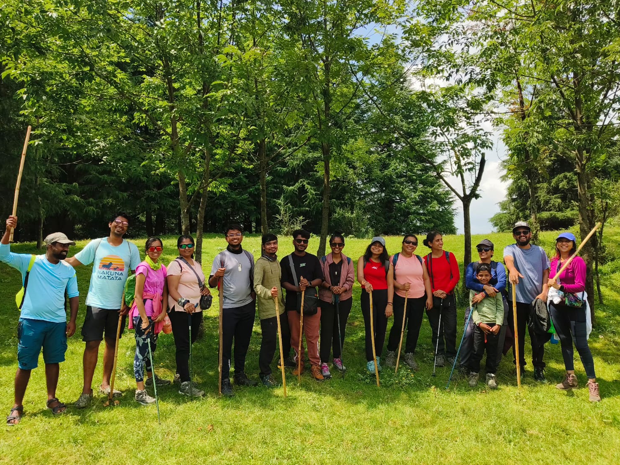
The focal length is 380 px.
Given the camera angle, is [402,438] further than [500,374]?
No

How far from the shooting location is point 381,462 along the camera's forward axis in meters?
4.01

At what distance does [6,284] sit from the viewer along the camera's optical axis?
10630mm

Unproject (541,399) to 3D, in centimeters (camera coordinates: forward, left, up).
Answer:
(538, -316, -229)

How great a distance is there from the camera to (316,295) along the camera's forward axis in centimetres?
589

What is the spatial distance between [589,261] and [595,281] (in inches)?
135

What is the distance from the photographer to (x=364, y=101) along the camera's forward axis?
8.90 metres

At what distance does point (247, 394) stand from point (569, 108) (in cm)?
764

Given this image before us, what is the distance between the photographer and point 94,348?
4987 mm

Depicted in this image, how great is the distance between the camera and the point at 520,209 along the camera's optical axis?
2536 centimetres

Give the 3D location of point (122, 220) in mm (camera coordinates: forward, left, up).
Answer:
(5089, 2507, 168)

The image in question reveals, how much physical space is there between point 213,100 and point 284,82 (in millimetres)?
1450

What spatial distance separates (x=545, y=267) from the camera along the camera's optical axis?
603 cm

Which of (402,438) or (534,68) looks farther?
(534,68)

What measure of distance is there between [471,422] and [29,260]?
5.74 metres

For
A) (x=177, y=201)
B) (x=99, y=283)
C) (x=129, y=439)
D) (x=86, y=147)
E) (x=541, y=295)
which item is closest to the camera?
(x=129, y=439)

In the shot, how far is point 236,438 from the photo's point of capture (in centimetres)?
432

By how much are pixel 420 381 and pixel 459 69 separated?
6726 millimetres

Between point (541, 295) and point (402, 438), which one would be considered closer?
point (402, 438)

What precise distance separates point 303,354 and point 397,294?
6.11 ft

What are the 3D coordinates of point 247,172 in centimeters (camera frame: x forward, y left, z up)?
(2373, 389, 370)

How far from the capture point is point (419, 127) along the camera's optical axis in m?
8.49

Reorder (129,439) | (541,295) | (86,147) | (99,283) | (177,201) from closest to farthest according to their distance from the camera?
(129,439), (99,283), (541,295), (86,147), (177,201)
